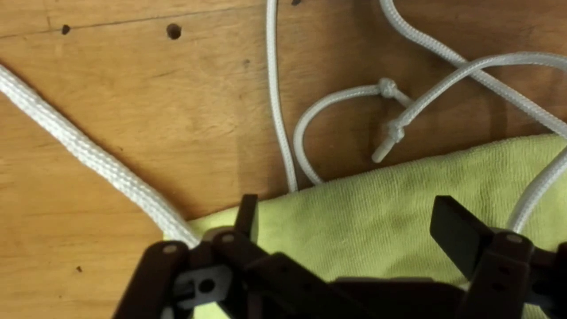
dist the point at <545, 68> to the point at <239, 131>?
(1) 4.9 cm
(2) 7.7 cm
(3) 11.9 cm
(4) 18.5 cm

4

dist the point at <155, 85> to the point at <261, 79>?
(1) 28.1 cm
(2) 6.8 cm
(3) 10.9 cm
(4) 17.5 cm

2

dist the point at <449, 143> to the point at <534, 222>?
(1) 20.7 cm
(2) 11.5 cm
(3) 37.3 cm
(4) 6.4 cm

4

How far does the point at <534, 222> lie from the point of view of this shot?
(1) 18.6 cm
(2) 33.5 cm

1

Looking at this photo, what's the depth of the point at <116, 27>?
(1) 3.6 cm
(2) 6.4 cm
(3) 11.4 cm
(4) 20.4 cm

4

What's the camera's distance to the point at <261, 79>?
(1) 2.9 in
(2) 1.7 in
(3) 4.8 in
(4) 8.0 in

4

